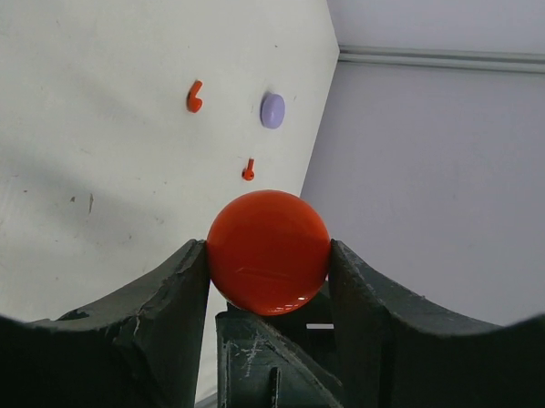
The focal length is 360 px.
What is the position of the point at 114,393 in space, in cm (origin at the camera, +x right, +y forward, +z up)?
(-2.8, 6.1, -3.3)

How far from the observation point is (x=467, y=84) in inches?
28.34

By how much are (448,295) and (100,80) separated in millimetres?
647

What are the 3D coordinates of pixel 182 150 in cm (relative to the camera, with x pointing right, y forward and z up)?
(-9.1, 36.3, 5.4)

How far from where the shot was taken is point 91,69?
251 millimetres

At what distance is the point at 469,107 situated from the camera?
70.9 cm

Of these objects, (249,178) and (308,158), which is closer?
(249,178)

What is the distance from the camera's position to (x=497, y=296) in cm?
62.4

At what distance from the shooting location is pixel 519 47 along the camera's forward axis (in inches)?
25.93

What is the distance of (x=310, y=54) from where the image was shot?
62.8 cm

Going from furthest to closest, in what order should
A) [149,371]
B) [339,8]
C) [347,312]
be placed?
1. [339,8]
2. [347,312]
3. [149,371]

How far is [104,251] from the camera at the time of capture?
297 mm

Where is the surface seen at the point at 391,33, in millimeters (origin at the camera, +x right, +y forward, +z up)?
(238, 713, 342)

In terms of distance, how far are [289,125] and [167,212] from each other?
0.32 m

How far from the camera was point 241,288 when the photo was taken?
0.13 meters

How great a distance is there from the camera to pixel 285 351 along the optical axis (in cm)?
14.1

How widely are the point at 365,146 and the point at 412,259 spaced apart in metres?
0.25

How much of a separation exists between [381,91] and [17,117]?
71.2cm

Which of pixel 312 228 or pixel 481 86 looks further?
pixel 481 86

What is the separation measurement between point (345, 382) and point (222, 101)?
1.184 ft

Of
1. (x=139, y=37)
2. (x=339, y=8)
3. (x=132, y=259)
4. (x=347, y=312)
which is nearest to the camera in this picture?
(x=347, y=312)

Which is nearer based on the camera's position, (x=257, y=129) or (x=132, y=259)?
(x=132, y=259)

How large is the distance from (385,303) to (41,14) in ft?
0.83
